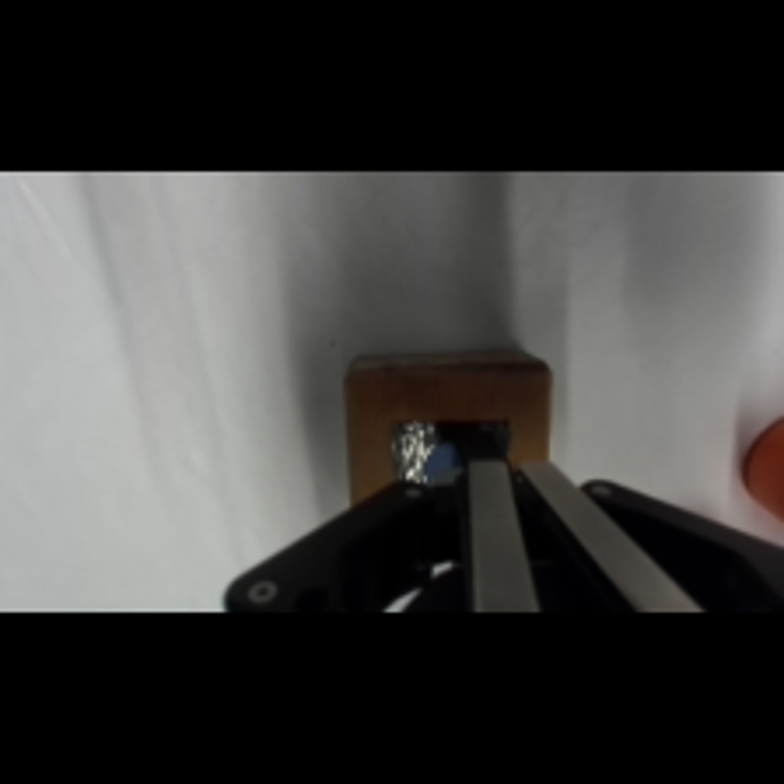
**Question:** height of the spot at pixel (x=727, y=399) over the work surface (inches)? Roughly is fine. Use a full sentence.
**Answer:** Relative to the work surface, the height of the spot at pixel (x=727, y=399) is 0 inches.

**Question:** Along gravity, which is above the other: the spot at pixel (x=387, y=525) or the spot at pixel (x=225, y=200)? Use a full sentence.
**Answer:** Of the spot at pixel (x=387, y=525) and the spot at pixel (x=225, y=200), the spot at pixel (x=387, y=525) is higher.

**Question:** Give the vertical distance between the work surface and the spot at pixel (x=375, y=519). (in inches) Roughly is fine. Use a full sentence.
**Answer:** Measured up from the work surface, the spot at pixel (x=375, y=519) is at 5 inches.

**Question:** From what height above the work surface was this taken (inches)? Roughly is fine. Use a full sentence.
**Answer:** The lens's height over the work surface is 8 inches.

